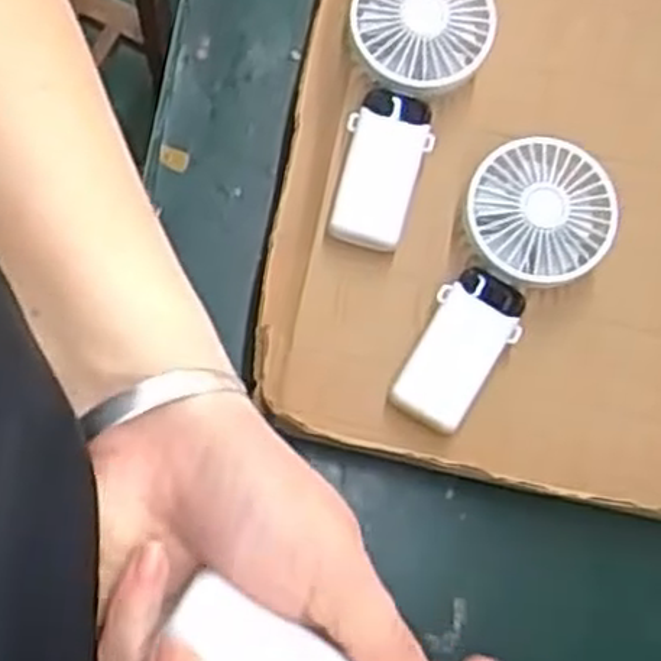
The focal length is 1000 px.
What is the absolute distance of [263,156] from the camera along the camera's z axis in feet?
2.059

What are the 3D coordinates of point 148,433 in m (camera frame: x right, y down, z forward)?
(-0.053, 0.030, 0.289)

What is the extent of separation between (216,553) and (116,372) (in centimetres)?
6.2

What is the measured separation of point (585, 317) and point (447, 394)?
0.371ft

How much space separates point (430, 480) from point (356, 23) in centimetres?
27.9

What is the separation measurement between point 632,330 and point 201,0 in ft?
1.137

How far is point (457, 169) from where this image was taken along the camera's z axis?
2.097 feet

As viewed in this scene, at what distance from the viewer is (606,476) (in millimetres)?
596

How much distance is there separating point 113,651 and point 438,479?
0.341 meters

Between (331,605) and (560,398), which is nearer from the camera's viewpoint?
(331,605)

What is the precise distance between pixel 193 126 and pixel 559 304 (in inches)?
10.10

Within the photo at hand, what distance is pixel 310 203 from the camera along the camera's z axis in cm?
62.0

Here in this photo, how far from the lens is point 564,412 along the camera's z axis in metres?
0.614

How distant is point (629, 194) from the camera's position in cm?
64.4

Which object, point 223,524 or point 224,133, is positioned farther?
point 224,133

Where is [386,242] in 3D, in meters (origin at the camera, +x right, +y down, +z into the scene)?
(0.033, -0.052, 0.590)

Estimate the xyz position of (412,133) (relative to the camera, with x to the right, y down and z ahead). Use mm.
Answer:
(50, -119, 609)

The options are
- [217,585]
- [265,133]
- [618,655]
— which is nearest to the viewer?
[217,585]

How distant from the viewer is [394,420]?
0.601 m

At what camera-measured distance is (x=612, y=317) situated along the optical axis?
2.062ft

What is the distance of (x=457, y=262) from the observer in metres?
0.627

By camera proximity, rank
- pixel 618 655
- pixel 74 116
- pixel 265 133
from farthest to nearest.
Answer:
pixel 265 133
pixel 618 655
pixel 74 116
